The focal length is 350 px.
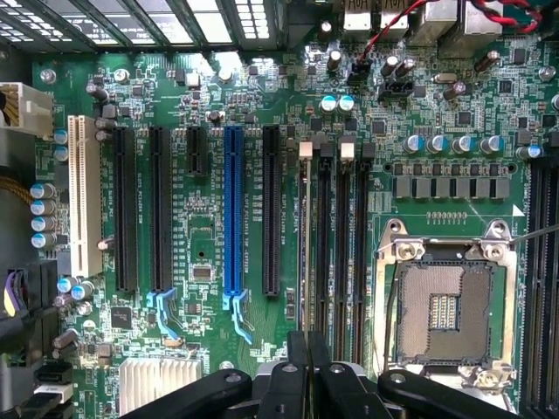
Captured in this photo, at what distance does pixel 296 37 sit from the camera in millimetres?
185

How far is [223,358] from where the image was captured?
0.643 ft

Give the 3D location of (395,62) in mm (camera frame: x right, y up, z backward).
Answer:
(59, 76, -172)

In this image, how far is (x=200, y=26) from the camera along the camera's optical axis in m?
0.16

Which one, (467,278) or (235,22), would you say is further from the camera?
(467,278)

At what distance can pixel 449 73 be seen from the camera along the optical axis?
180 millimetres

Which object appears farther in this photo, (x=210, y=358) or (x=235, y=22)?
(x=210, y=358)

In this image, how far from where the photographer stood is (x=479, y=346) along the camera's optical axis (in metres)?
0.19

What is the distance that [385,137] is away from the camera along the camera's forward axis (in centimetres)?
18.6

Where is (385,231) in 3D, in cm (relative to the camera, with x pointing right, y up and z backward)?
(5.8, -1.0, -18.8)

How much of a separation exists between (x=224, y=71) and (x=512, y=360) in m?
0.23

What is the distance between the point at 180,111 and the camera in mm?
190

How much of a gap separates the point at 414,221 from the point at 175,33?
0.16 meters

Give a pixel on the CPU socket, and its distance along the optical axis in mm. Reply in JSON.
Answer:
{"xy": [445, 305], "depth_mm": 188}

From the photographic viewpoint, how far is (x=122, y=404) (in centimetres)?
19.1

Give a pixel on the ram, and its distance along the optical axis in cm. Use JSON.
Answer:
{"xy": [305, 245], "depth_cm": 18.6}

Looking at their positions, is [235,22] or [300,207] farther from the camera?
[300,207]

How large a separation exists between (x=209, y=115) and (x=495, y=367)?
0.688ft

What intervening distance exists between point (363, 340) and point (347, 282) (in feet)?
0.11
